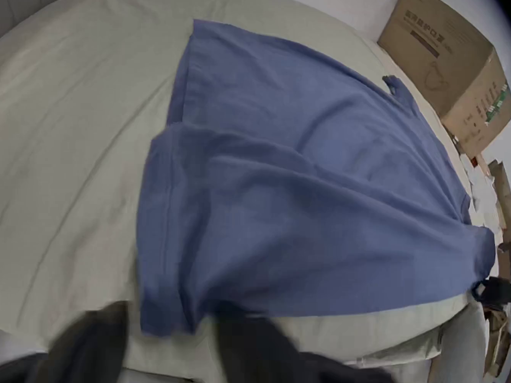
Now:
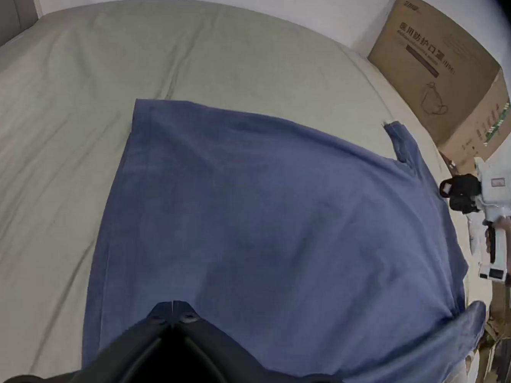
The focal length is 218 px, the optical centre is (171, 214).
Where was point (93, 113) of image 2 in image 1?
[159, 27]
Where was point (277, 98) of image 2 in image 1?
[293, 39]
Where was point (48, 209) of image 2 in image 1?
[132, 64]
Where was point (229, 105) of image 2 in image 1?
[258, 35]
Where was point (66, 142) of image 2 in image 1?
[141, 38]
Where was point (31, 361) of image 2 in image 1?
[106, 147]
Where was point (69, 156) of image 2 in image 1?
[145, 43]
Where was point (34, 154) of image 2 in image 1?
[113, 43]
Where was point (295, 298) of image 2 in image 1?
[322, 127]
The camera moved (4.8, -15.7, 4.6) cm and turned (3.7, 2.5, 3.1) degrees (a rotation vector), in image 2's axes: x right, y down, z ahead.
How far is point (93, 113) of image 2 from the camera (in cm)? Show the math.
Match in image 1: (159, 27)
Lens distortion: too large to triangulate
Estimated depth ≈ 23.6 cm
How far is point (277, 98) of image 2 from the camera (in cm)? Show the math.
Match in image 1: (293, 39)
Lens distortion: too large to triangulate
Estimated depth ≈ 26.7 cm
